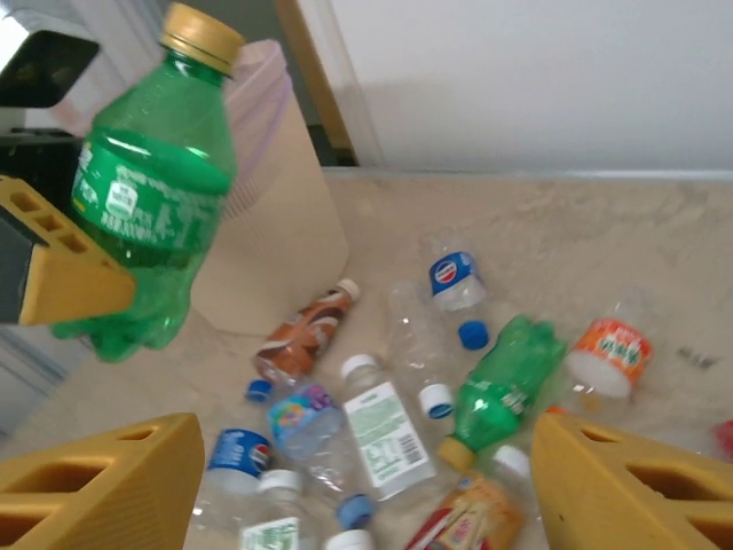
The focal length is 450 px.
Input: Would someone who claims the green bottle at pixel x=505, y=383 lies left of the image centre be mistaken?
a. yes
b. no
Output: a.
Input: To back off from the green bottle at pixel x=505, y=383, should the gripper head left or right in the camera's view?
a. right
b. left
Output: b.
